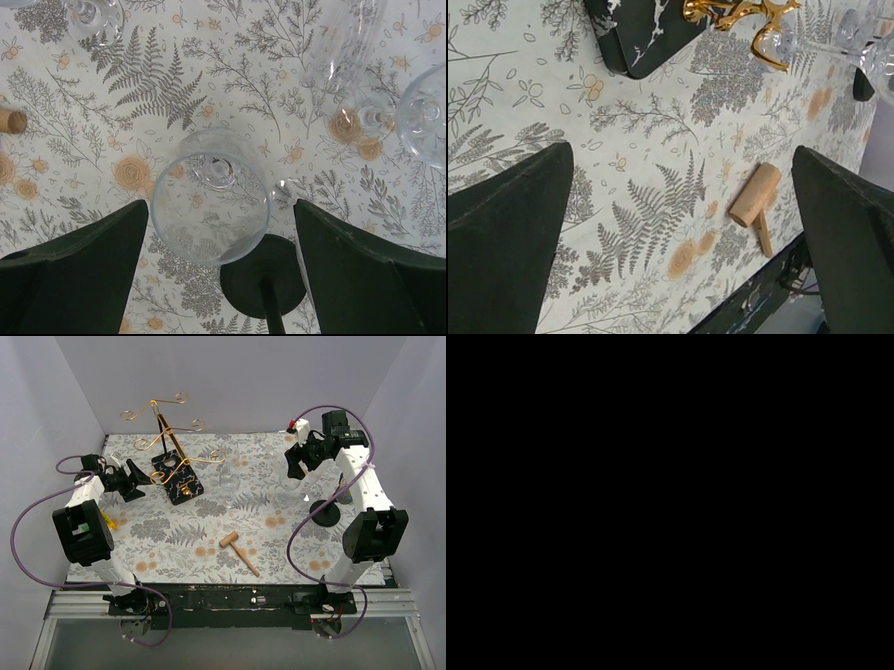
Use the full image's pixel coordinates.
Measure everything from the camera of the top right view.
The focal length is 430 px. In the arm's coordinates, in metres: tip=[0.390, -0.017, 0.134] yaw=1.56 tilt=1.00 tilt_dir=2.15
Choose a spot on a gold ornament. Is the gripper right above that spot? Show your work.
Gold ornament: pixel (751, 11)
Spot straight below the gripper: (506, 86)
Error right in the image ≈ 0.129 m
Error up in the image ≈ 0.027 m
Image right, in the arm's axes = (cos(yaw), sin(yaw)) = (cos(1.56), sin(1.56)) = (0.011, 1.000)
Image up, in the arm's axes = (-sin(yaw), cos(yaw)) = (-1.000, 0.011)
Move = error right * image right + error up * image up = 0.129 * (0.011, 1.000) + 0.027 * (-1.000, 0.011) = (-0.026, 0.129) m
New position = tip + move = (0.390, -0.017) + (-0.026, 0.129) = (0.364, 0.112) m
Length of the move = sqrt((-0.026)^2 + 0.129^2) = 0.132 m
Lined up (within 0.02 m)? 0.132 >= 0.02, so no
